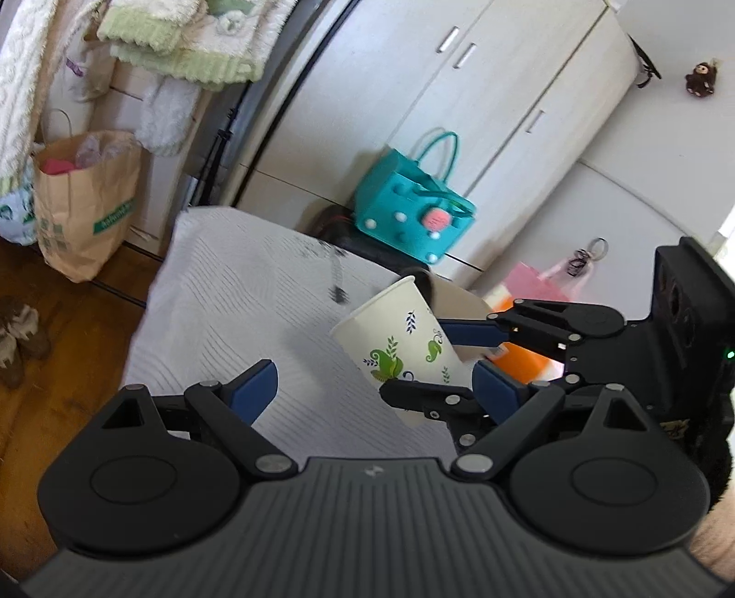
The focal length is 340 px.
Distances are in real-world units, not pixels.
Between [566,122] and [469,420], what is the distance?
1.278 meters

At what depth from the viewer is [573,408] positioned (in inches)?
3.29

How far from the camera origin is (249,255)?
294mm

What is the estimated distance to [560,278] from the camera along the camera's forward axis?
1.063m

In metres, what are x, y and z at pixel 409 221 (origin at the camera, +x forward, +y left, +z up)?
(0.902, -0.101, 0.169)

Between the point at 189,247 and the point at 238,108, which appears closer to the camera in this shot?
the point at 189,247

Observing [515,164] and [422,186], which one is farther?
[515,164]

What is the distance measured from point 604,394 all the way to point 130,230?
1295 millimetres

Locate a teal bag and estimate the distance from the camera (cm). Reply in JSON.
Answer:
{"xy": [413, 215], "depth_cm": 88.9}

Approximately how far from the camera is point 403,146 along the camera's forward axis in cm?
95.8

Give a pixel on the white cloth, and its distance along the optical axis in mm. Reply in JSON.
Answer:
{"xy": [239, 294], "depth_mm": 254}

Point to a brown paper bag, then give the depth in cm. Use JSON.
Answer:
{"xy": [82, 202], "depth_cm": 55.9}

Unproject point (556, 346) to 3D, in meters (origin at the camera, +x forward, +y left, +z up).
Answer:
(0.183, -0.111, -0.037)

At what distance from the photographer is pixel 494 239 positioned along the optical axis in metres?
1.318

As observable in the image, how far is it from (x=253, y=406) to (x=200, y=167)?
1234 mm

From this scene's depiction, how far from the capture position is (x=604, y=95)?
37.35 inches

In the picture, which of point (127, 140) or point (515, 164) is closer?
point (127, 140)

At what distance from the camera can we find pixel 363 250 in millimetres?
896

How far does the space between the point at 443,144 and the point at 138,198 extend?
101.7 centimetres

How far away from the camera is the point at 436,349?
0.197m
